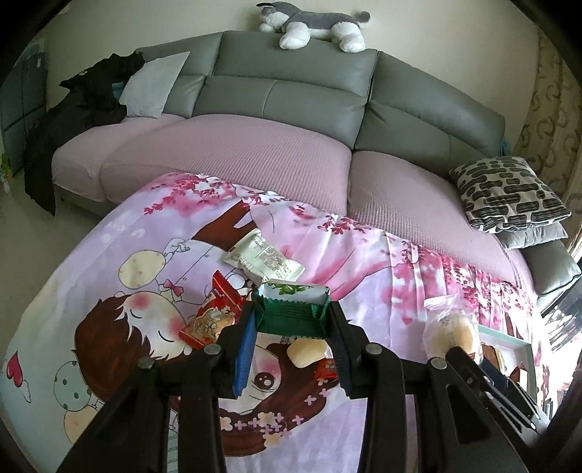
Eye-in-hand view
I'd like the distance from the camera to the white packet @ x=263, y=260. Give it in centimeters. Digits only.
26.8
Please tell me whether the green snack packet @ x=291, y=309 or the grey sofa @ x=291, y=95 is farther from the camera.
grey sofa
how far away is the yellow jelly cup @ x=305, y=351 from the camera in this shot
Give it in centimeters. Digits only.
19.4
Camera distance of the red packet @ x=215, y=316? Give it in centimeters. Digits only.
18.3
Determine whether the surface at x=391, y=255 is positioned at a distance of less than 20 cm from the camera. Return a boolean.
False
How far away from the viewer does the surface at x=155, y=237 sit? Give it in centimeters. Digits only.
27.5
